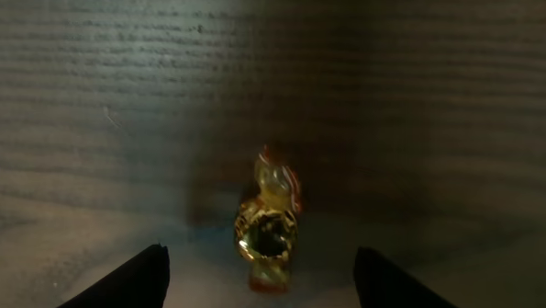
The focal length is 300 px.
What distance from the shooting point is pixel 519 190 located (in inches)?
4.23

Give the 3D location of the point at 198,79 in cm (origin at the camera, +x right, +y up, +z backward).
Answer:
(-2.3, 2.3, -9.3)

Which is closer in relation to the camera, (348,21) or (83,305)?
(83,305)

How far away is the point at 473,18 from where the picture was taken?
90mm

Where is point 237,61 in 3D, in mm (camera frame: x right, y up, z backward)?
(-11, 28, -92)

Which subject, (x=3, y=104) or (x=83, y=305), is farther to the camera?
(x=3, y=104)

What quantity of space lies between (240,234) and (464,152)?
0.080 metres

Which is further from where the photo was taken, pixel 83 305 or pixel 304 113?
pixel 304 113

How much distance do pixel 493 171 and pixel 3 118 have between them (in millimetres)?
166

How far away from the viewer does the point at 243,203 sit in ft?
0.350

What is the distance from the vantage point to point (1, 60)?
91mm

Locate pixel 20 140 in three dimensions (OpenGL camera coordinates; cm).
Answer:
(-8.6, 0.5, -9.9)

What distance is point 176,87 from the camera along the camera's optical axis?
0.095m

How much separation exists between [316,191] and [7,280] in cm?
12.7

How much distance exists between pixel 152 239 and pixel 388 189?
88mm

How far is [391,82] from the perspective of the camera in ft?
0.310

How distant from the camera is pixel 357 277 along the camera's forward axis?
0.098m

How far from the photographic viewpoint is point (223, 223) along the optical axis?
0.109 m

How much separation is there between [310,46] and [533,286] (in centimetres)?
12.4

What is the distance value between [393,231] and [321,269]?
0.031 m

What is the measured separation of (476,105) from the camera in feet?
0.320
